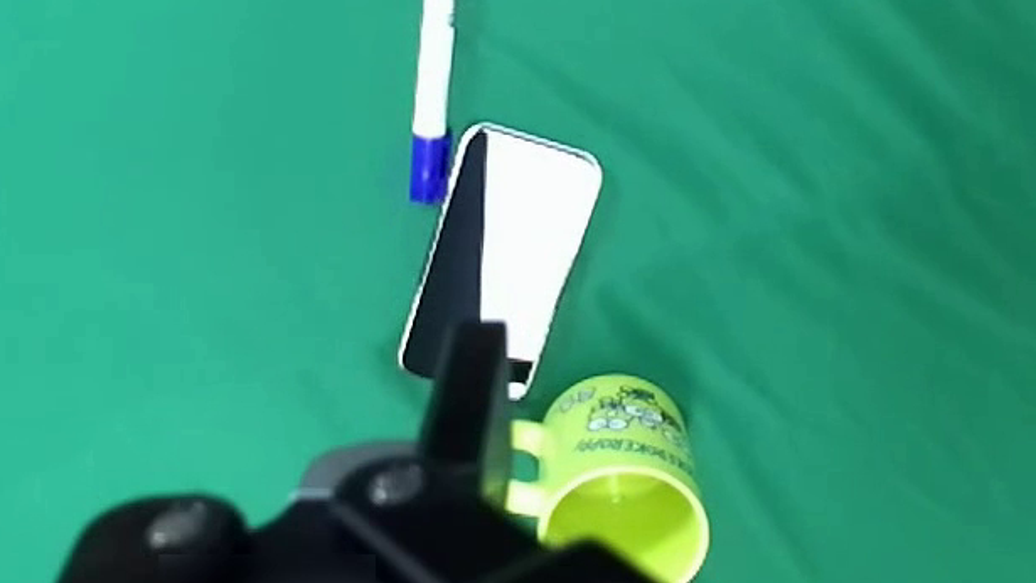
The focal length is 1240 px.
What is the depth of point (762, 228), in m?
0.662
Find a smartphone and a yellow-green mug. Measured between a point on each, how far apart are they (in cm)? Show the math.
Smartphone: pixel (524, 184), depth ≈ 64.1 cm
Yellow-green mug: pixel (578, 508), depth ≈ 68.1 cm
Offset across the image ≈ 17.9 cm
Depth offset = 68.1 − 64.1 = 4.0 cm
Distance = √(offset across the image² + depth offset²) = √(17.9² + 4.0²) = 18.3 cm
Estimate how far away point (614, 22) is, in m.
0.616
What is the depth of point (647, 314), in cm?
67.8
